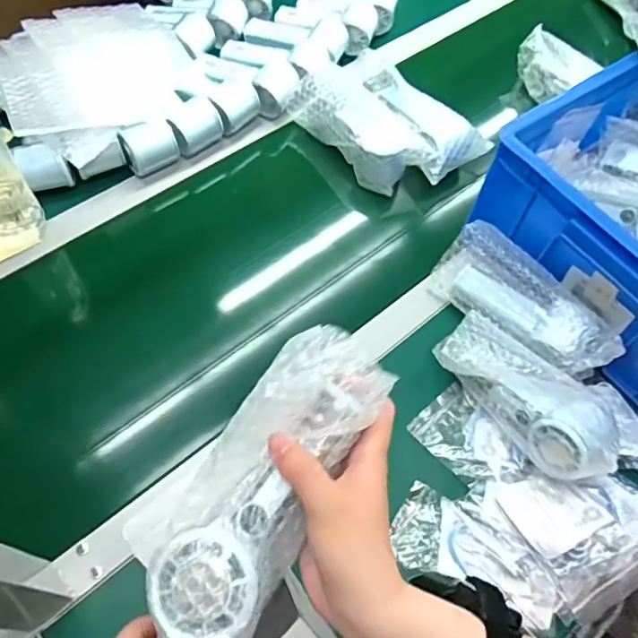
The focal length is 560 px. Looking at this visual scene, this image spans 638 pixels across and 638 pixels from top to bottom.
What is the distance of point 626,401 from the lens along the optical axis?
0.59 metres

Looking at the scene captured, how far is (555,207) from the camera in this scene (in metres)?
0.55

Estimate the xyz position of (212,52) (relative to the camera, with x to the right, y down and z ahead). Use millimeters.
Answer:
(-153, -384, 808)

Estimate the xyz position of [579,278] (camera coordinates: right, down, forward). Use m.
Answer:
(0.272, -0.043, 0.586)

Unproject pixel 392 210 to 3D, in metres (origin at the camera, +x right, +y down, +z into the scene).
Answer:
(0.101, -0.151, 0.779)

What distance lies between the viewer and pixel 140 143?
0.68m

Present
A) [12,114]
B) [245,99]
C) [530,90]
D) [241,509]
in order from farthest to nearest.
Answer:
[530,90] > [245,99] > [12,114] > [241,509]

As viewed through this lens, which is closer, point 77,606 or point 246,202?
point 77,606

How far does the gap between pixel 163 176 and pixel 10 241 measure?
196mm

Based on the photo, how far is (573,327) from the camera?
56.6 centimetres

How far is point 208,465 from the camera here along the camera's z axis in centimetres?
29.8

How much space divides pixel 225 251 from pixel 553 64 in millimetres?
769

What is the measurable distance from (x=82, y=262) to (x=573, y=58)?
2.448ft

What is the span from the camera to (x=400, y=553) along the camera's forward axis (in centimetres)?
50.5

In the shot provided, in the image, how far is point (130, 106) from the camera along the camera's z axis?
2.261 ft

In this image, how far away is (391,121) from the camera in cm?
72.5

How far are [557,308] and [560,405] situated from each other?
108mm

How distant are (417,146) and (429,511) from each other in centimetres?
43.3

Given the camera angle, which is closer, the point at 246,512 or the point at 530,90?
the point at 246,512

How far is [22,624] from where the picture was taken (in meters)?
0.45

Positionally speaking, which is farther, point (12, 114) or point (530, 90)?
point (530, 90)

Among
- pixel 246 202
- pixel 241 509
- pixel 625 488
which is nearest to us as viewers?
pixel 241 509

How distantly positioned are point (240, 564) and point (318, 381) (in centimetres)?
10.4
